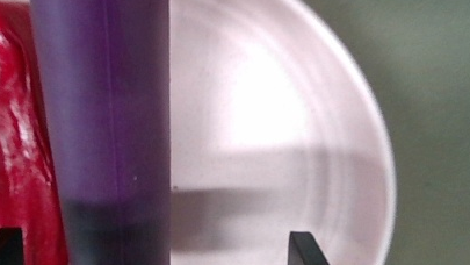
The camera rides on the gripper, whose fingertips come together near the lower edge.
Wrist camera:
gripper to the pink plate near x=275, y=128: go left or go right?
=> Right.
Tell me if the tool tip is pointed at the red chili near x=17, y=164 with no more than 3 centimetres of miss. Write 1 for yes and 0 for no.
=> 0
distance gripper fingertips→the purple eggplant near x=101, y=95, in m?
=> Roughly 0.074 metres.
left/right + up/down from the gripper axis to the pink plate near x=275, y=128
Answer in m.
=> 0.046 metres right, then 0.045 metres up.
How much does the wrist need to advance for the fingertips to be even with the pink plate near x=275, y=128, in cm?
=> Roughly 1.5 centimetres.
